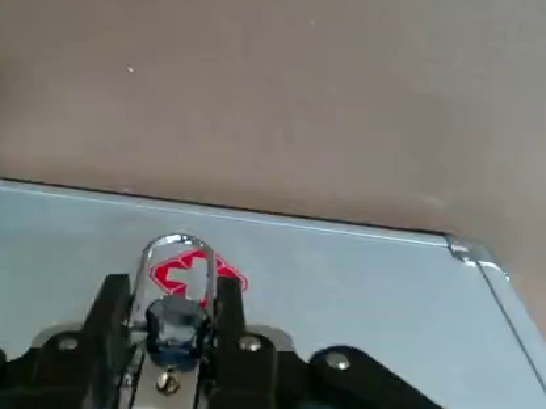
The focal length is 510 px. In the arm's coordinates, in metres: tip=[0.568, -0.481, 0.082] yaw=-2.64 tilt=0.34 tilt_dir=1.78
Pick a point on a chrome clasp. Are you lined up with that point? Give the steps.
Chrome clasp: pixel (175, 275)
Going straight down, the gripper lands at: (174, 303)
Gap right in the picture ~ -0.005 m
Gap up in the picture ~ -0.011 m (measured parallel to the ground, though from here the point appears above the landing spot)
Picture right, in the arm's axes = (cos(yaw), sin(yaw)) = (cos(-2.64), sin(-2.64)) = (-0.877, -0.481)
Picture up, in the arm's axes = (-sin(yaw), cos(yaw)) = (0.481, -0.877)
Move = gap right * picture right + gap up * picture up = -0.005 * (-0.877, -0.481) + (-0.011) * (0.481, -0.877) = (-0.001, 0.012) m
Goal = tip + move = (0.568, -0.481) + (-0.001, 0.012) = (0.567, -0.469) m
Length of the move = sqrt((-0.001)**2 + 0.012**2) = 0.012 m
Lined up (within 0.02 m)? 0.012 < 0.02, so yes
